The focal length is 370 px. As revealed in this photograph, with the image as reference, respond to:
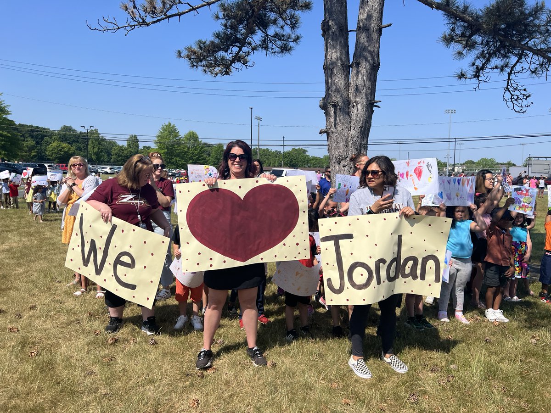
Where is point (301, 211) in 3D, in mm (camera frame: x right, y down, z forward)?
(254, 47, 3635)

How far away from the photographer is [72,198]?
19.3ft

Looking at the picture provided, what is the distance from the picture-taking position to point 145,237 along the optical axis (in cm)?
382

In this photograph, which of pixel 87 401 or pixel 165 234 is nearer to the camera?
pixel 87 401

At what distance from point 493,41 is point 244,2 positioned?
14.5 ft

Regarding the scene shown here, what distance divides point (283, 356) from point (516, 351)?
2538mm

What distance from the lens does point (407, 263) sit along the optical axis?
3547 mm

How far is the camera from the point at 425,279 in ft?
11.7

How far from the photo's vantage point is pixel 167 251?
12.5 ft

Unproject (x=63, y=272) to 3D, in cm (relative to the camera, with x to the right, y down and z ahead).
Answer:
(-394, 123, 690)

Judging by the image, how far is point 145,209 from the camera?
4.15 m

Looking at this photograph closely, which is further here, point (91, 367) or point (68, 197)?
point (68, 197)

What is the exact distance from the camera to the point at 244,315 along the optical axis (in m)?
3.68

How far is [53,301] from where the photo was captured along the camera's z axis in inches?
213

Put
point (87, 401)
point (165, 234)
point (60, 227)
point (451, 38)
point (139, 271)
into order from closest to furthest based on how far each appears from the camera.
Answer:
point (87, 401)
point (139, 271)
point (165, 234)
point (451, 38)
point (60, 227)

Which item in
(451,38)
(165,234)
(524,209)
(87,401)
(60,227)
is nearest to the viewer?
(87,401)

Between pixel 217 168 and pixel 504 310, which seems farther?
pixel 504 310

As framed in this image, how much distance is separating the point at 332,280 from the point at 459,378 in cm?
153

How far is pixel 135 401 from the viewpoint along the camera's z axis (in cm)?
314

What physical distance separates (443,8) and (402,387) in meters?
5.47

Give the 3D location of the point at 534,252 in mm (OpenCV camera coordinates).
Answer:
(6544, 1167, 9406)

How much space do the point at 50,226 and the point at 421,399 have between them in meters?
12.9

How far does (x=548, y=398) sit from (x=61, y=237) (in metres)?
11.3
